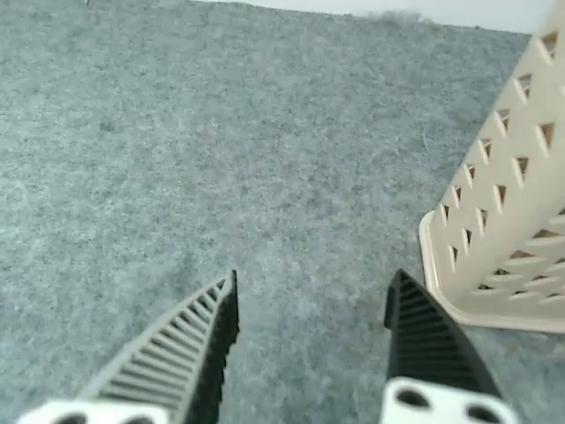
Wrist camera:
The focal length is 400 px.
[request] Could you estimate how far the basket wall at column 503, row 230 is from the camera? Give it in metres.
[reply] 0.155 metres.
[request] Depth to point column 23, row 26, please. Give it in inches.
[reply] 14.2 inches.
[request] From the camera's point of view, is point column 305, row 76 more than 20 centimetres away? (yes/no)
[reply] Yes.
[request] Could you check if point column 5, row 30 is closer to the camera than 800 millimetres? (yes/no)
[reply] Yes.
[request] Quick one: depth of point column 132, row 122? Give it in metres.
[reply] 0.289 metres.
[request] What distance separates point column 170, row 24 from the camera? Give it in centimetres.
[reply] 37.2 centimetres.
